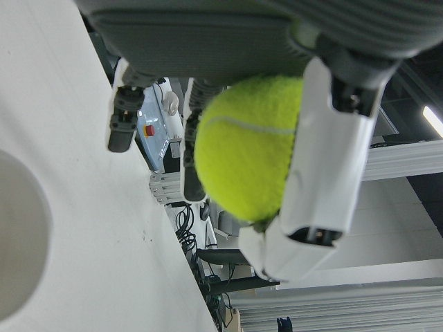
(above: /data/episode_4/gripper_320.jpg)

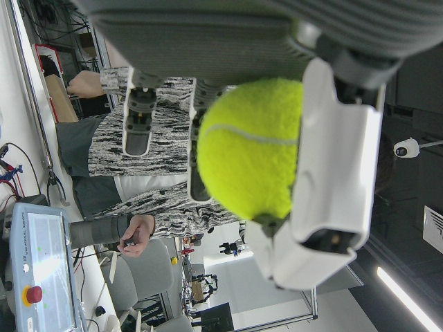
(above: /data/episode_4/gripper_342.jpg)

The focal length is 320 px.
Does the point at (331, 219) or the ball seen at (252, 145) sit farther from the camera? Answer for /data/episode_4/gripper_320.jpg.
The ball seen at (252, 145).
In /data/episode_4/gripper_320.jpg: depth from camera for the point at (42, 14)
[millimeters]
378 mm.
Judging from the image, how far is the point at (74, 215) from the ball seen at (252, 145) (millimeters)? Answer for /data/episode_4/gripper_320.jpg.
353 mm.
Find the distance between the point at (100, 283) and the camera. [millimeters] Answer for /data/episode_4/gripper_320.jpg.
434 mm.
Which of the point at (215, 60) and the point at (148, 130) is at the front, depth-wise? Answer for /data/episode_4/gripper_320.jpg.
The point at (215, 60).
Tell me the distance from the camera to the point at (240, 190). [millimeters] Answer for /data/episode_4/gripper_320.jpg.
110 mm.
